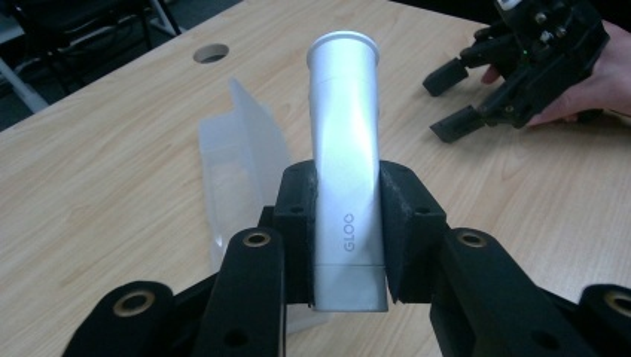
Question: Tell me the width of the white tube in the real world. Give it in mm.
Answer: 20mm

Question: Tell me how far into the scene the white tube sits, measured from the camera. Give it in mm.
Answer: 100mm

